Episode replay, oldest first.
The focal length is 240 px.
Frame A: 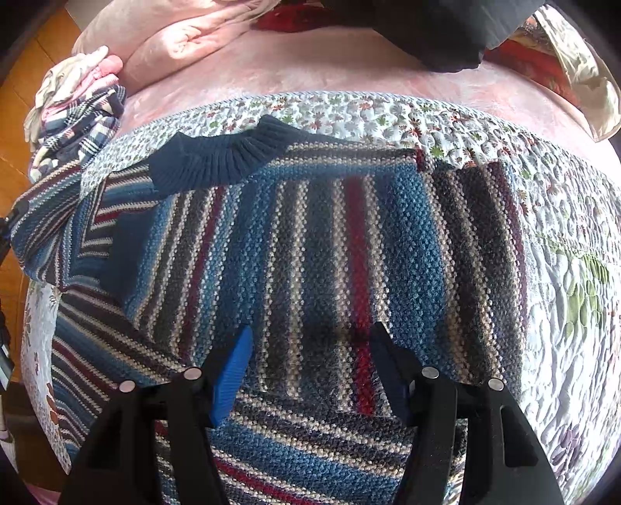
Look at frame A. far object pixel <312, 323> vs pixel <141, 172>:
pixel <141, 172>
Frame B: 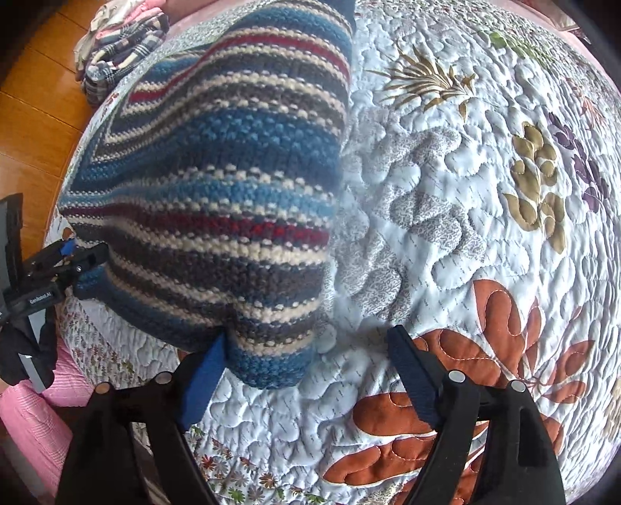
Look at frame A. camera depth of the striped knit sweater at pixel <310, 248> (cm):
15.0
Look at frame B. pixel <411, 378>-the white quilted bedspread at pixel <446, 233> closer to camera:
pixel <411, 378>
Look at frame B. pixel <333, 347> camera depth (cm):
12.1
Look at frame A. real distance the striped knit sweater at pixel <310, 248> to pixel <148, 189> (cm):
21.1
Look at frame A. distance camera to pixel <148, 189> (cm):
21.7
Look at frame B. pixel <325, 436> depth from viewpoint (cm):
11.0
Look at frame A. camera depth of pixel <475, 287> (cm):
11.1
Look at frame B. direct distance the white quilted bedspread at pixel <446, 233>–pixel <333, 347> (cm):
8.4
